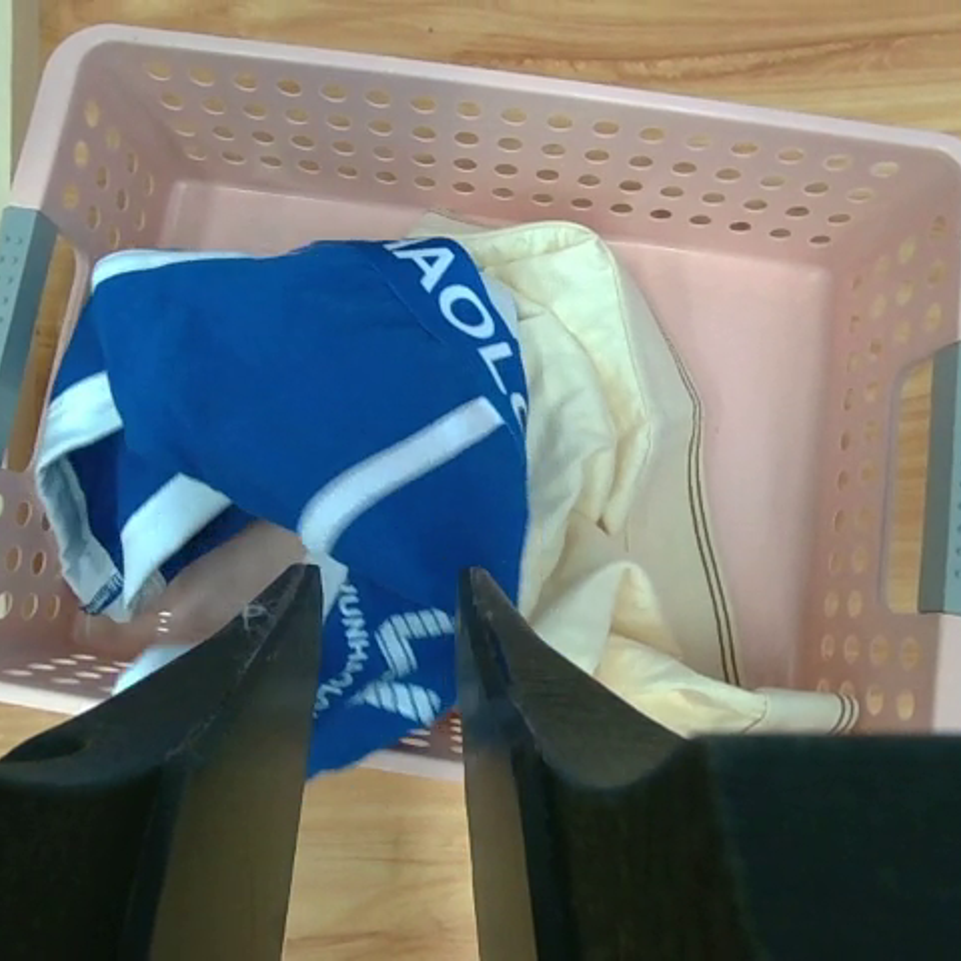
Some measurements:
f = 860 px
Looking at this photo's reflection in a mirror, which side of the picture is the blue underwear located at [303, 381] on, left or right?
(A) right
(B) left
A
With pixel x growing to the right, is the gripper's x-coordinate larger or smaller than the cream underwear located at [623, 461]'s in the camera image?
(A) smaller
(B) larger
A
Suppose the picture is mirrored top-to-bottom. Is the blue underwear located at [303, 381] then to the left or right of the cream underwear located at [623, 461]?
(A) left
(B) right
A
